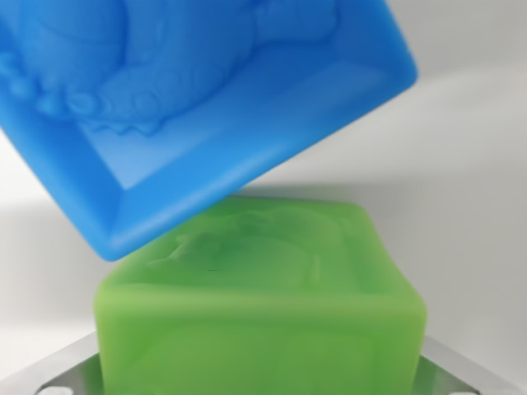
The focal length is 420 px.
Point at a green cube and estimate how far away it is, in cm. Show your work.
Position in the image: (268, 296)
Opposite edges: (96, 296), (419, 296)
Size in pixels = 419 - 96 = 323 px
Physical size: about 5.5 cm
Depth = focal length * physical size / size in pixels = 420 * 5.5 / 323 = 7.2 cm
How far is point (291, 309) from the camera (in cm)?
7.0
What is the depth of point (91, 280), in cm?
12.2
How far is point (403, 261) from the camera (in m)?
0.12
